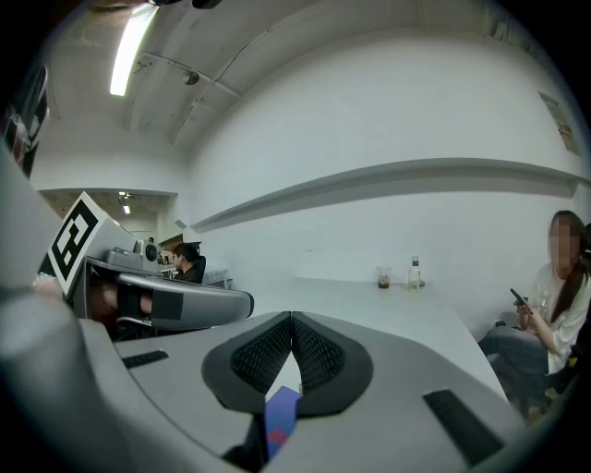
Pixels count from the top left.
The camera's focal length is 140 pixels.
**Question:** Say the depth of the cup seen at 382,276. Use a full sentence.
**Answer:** Seen from the camera, the cup seen at 382,276 lies at a depth of 28.5 in.

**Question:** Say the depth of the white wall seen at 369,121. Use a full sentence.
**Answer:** Seen from the camera, the white wall seen at 369,121 lies at a depth of 25.6 in.

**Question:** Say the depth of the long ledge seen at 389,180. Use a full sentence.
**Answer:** Seen from the camera, the long ledge seen at 389,180 lies at a depth of 29.8 in.

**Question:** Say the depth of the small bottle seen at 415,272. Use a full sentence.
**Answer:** Seen from the camera, the small bottle seen at 415,272 lies at a depth of 23.6 in.

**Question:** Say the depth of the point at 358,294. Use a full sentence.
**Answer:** Seen from the camera, the point at 358,294 lies at a depth of 27.8 in.

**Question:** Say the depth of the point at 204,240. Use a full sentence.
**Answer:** Seen from the camera, the point at 204,240 lies at a depth of 83.6 in.

